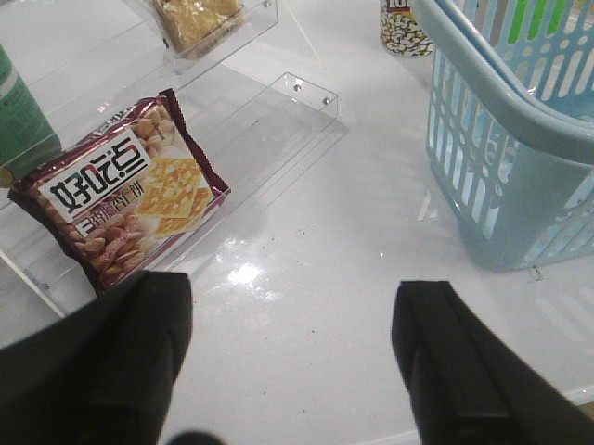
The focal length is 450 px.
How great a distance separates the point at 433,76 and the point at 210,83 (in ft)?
1.012

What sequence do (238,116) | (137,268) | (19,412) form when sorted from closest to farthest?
1. (19,412)
2. (137,268)
3. (238,116)

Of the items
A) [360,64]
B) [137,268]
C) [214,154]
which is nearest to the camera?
[137,268]

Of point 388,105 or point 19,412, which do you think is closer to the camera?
point 19,412

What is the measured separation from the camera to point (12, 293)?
0.417m

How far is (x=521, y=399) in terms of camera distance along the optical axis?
0.071 m

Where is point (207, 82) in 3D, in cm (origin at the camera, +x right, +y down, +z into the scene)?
(-11.9, -15.7, 59.9)

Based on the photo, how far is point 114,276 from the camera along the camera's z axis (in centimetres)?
38.0

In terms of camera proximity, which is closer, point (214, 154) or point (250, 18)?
point (250, 18)

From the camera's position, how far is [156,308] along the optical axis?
97 millimetres

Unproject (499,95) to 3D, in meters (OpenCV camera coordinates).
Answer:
(0.115, -0.060, 0.261)

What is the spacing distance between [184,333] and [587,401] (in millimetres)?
339

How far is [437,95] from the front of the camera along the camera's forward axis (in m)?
0.398

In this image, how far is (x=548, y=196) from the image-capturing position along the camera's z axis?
29.8cm

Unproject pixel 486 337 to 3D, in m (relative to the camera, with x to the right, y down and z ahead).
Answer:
(0.036, 0.026, 0.087)

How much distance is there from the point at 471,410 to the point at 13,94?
1.166 feet

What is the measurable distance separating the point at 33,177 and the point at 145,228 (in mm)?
93

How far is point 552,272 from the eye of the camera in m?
0.388

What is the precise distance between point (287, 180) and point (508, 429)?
0.416 m

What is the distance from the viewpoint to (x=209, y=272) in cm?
41.4

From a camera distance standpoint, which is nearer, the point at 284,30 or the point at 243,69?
the point at 243,69

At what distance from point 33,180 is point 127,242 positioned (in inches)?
3.37

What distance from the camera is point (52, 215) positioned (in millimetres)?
336
